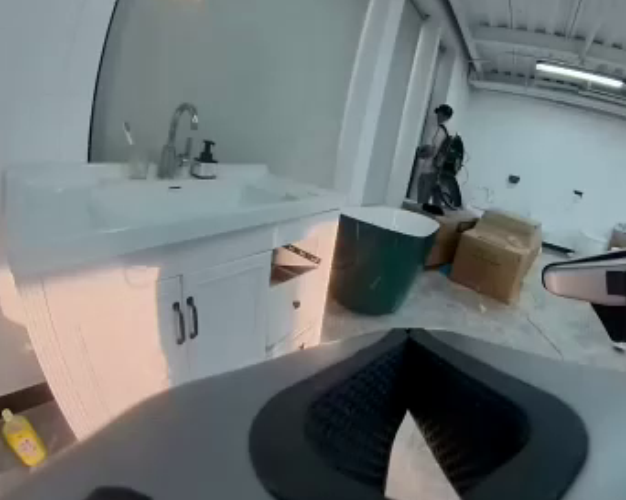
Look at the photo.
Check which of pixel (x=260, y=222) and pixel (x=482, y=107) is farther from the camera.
pixel (x=482, y=107)
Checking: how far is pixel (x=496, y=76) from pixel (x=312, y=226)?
approximately 4.62 m
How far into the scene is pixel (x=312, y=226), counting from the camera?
approximately 1.02 m
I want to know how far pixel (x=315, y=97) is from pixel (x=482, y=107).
approximately 3.67 m
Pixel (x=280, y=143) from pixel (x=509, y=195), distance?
approximately 4.00 m
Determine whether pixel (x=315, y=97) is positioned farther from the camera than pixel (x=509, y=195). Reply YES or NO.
NO
